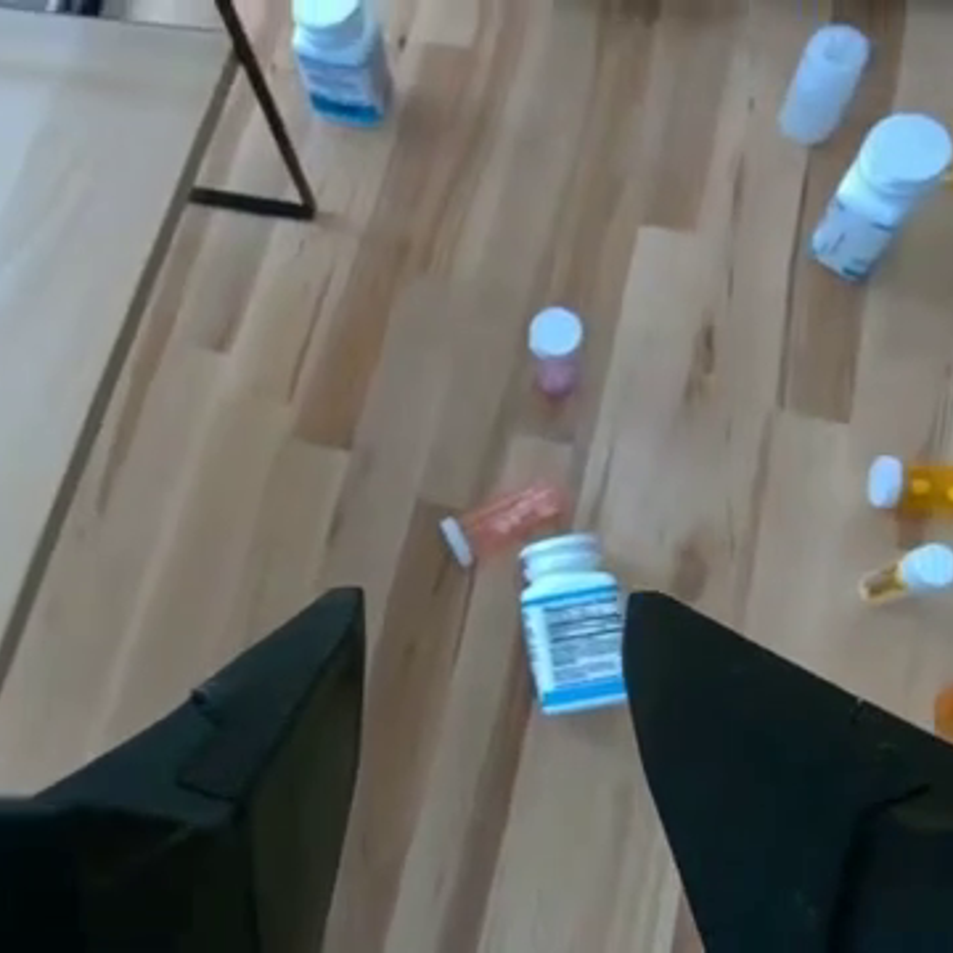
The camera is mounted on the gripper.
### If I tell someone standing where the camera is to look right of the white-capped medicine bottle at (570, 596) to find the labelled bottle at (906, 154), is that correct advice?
yes

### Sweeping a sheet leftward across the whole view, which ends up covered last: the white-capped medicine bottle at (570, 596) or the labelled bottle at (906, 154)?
the white-capped medicine bottle

